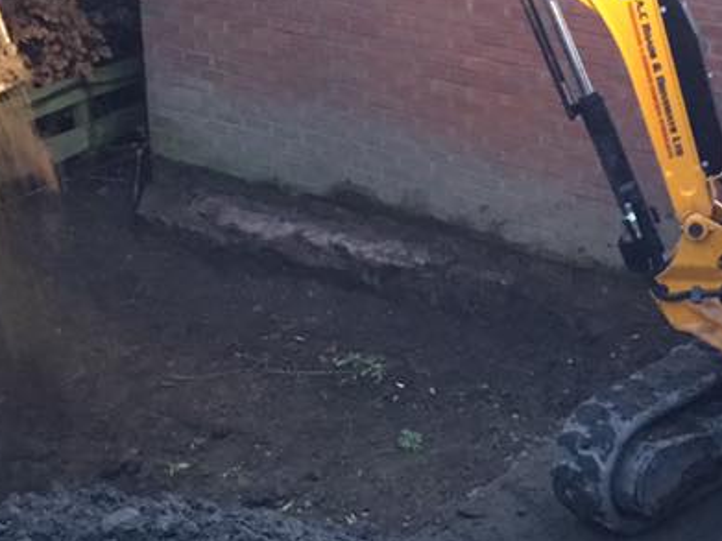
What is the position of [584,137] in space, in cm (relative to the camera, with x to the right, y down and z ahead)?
(118, -70, 853)

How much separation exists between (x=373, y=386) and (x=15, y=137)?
2.22 metres

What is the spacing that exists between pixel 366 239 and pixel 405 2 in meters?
1.38

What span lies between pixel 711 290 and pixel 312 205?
13.3 ft

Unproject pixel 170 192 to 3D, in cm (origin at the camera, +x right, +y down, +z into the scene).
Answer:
(-119, -49, 1047)

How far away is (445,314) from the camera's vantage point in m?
8.91

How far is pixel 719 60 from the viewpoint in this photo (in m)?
7.83

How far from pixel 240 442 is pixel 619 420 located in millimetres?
2165

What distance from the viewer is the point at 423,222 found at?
31.2ft

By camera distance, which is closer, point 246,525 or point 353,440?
point 246,525

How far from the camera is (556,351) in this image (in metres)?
8.32

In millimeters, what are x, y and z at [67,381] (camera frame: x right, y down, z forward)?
(-1452, 550, 8322)

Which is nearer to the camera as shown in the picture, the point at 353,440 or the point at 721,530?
the point at 721,530

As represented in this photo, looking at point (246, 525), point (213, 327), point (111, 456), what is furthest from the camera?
point (213, 327)

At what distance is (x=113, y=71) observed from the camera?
10.9 metres

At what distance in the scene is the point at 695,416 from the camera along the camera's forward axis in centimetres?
646

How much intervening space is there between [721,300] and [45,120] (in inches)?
226

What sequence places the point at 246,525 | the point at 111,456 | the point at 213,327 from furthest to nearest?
the point at 213,327 → the point at 111,456 → the point at 246,525

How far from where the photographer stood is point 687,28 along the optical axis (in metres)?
6.01

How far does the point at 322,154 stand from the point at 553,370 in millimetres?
2466

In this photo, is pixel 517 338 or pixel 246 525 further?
pixel 517 338

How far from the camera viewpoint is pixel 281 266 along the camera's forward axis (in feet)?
31.6

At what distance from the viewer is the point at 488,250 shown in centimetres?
913
